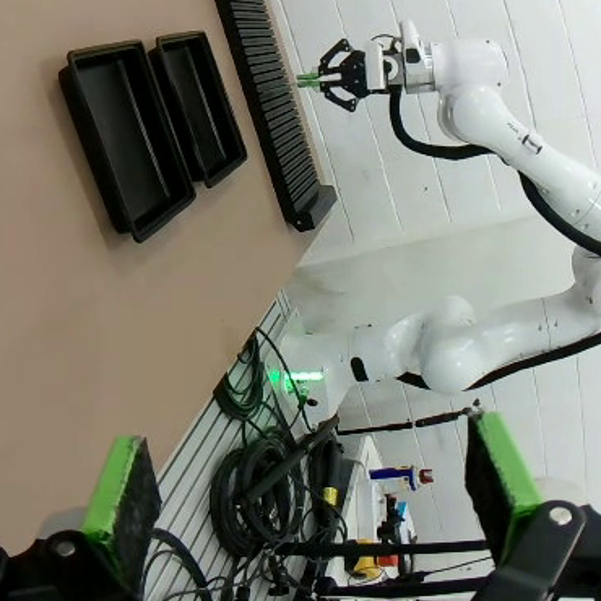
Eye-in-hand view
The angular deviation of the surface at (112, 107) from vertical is 90°.
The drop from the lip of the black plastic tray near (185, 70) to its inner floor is 0.024 m.
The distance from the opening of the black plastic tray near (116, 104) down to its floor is 0.025 m.
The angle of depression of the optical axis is 20°.
